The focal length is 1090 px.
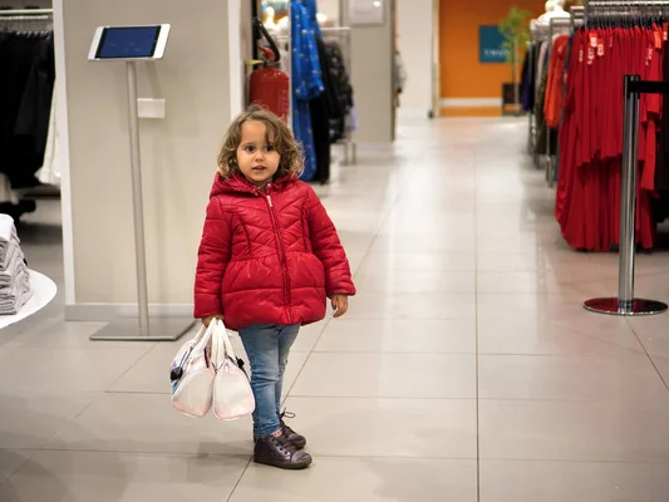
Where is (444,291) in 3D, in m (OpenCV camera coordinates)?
(0.58, 0.21, 5.74)

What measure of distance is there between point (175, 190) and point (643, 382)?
7.48 feet

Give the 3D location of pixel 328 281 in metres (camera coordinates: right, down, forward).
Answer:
(-0.02, 0.09, 3.24)

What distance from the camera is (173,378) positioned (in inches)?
123

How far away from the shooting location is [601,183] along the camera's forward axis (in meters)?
6.68

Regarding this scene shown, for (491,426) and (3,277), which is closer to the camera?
(3,277)

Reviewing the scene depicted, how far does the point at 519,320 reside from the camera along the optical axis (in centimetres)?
505

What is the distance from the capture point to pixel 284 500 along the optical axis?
302 cm

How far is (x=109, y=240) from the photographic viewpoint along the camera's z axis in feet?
17.0

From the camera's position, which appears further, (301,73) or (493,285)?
(301,73)

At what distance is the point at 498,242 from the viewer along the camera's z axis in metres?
7.18

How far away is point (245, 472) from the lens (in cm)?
324

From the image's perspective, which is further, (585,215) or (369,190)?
(369,190)

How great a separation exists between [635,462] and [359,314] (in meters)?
2.21

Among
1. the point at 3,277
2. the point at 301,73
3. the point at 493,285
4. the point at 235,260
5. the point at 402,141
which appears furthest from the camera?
the point at 402,141

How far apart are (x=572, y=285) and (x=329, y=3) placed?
11363mm

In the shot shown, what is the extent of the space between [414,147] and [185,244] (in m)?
10.2

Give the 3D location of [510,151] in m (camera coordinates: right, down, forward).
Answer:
(2.26, -1.28, 13.99)

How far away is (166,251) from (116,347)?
599 mm

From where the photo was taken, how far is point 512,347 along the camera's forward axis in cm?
459

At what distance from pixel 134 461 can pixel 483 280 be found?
305cm

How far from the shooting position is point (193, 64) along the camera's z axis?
498 cm

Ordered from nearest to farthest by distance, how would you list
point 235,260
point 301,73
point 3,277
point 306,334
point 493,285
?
point 3,277, point 235,260, point 306,334, point 493,285, point 301,73
